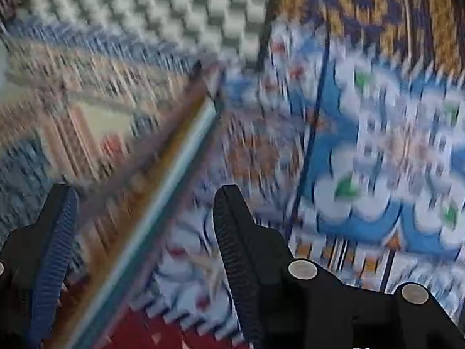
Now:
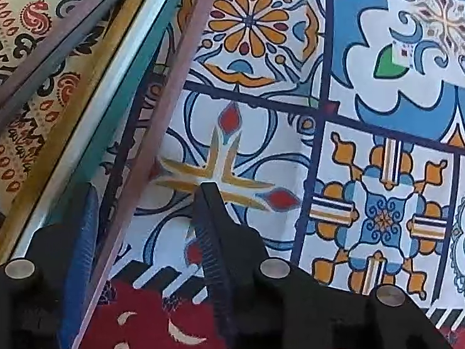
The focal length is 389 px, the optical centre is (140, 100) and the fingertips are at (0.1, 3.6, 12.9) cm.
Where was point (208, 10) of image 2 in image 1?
[226, 149]
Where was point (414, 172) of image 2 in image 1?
[355, 263]
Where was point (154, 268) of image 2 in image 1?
[177, 311]
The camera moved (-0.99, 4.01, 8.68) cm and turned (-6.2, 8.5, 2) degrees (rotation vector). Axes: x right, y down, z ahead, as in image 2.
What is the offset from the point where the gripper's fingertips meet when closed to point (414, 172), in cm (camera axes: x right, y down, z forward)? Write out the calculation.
Same point in image 1: (355, 263)
Lens distortion: significant, but it mostly cancels in the depth
Corrected for the turn = (355, 263) rotated by (6.2, -8.5, -2) degrees = (283, 201)
Shift in x = 283 - 414 = -131 px
Pixels from centre = 283 - 140 = 143 px
Depth = (focal length * move right - pixels from centre * move ahead) / shift = (389 * (-0.99) - 143 * 8.68) / (-131) = (-385.11 - 1241.24) / (-131) = -1626.35 / (-131) = 12.4 cm
Right of the camera: about 10.8 cm
Down from the camera: about 2.8 cm
Offset = (right, down, depth) - fingertips = (10.8, 2.8, 12.4) - (0.1, 3.6, 12.9) = (10.7, -0.8, -0.5) cm
Between the fingers? no
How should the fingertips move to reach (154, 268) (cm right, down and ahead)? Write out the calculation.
Same point in image 1: (177, 311)
Lens distortion: too large to triangulate
Depth: about 11.8 cm
Right of the camera: about 0.4 cm
Down from the camera: about 5.4 cm
Offset = (right, down, depth) - fingertips = (0.4, 5.4, 11.8) - (0.1, 3.6, 12.9) = (0.3, 1.8, -1.1) cm
Between the fingers? maybe
